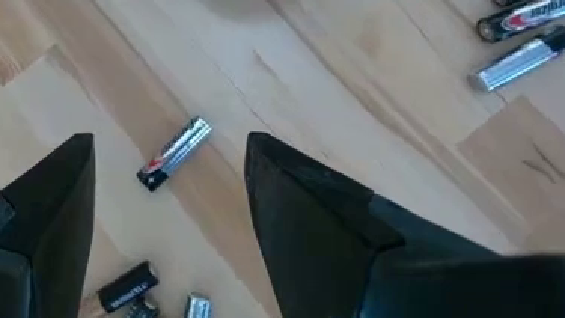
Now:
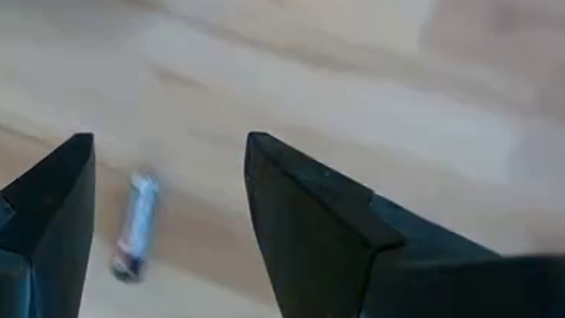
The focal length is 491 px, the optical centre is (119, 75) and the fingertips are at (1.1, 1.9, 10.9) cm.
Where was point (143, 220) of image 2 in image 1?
[186, 147]
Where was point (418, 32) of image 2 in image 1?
[468, 133]
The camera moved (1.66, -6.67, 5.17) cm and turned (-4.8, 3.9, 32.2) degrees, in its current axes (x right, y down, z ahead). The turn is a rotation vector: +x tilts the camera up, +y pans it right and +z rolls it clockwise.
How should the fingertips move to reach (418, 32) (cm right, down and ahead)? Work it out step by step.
In image 1: (468, 133)
Lens distortion: small
Without the rotation = (468, 133) rotated by (4.8, -3.9, -32.2) degrees = (392, -87)
Shift in y = -87 - 32 = -119 px
Pixels from centre = -87 - 75 = -162 px
Depth = (focal length · move down - pixels from centre · move ahead) / shift = (491 · (-6.67) - (-162) · 5.17) / (-119) = (-3274.97 - (-837.54)) / (-119) = -2437.43 / (-119) = 20.5 cm
Right of the camera = (x - centre x) · depth / focal length = (418 - 119) · 20.5 / 491 = 12.5 cm
Down from the camera = (y - centre y) · depth / focal length = (32 - 75) · 20.5 / 491 = -1.8 cm
Offset = (right, down, depth) - fingertips = (12.5, -1.8, 20.5) - (1.1, 1.9, 10.9) = (11.4, -3.7, 9.6) cm
Is that point where the fingertips would close? no
